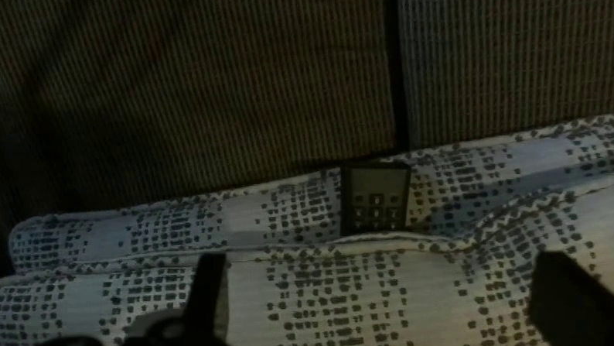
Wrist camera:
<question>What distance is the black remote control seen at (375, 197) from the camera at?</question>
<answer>About 42.4cm.</answer>
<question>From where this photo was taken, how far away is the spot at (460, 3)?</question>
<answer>About 42.8cm.</answer>
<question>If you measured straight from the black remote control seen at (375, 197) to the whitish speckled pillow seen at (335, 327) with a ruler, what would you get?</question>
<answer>About 11.3cm.</answer>
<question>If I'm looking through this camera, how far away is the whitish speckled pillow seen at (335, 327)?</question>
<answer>About 34.8cm.</answer>
